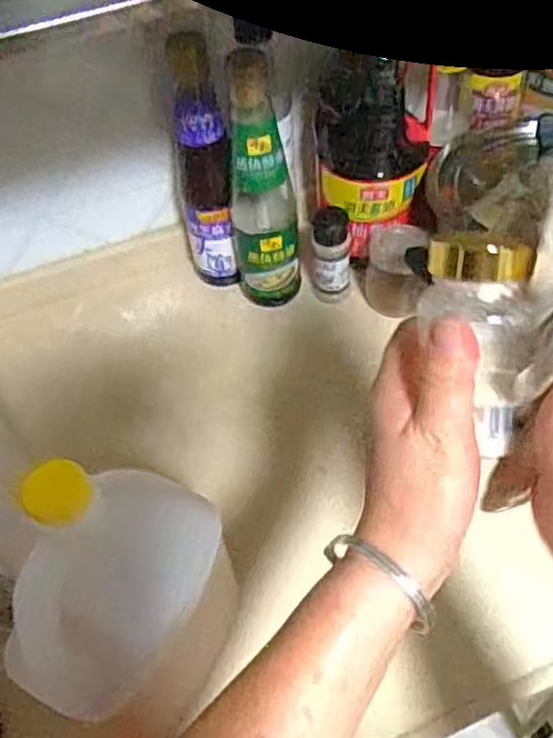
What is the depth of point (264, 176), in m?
0.627
